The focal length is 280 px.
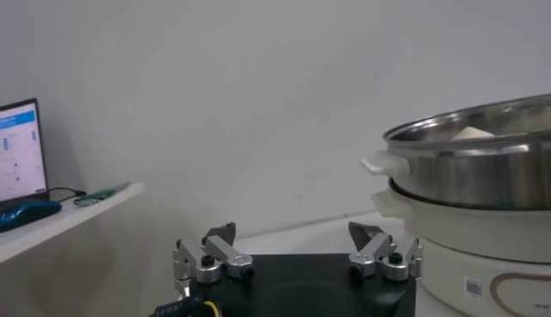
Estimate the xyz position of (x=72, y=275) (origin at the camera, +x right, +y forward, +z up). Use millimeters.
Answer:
(-591, 805, -327)

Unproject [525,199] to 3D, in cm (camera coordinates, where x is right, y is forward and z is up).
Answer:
(22.8, 25.7, -3.5)

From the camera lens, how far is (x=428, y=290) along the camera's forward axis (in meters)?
0.383

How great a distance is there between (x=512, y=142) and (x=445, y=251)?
146 mm

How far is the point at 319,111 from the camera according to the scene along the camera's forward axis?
0.674m

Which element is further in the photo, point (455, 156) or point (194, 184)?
point (194, 184)

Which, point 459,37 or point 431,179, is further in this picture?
point 459,37

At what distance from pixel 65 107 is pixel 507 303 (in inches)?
37.08

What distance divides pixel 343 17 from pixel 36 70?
2.534 ft

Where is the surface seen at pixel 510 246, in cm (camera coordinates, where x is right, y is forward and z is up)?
(22.9, 27.7, -8.4)

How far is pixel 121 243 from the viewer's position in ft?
2.545

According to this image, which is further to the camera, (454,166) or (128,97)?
(128,97)

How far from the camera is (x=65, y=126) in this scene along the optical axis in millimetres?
732

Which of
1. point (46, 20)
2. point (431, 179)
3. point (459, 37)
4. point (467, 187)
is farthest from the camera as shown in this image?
point (46, 20)

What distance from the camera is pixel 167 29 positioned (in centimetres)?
67.1

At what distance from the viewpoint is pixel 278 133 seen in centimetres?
69.1

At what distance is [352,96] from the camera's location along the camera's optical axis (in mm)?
663

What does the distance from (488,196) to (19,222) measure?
63.2 cm

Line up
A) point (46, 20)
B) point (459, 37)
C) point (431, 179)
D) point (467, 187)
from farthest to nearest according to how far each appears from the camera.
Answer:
point (46, 20)
point (459, 37)
point (431, 179)
point (467, 187)

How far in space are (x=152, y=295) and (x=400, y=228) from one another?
68.7 cm

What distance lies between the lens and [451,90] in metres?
0.644

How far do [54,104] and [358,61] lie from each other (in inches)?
30.41

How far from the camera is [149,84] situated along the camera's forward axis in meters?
0.696
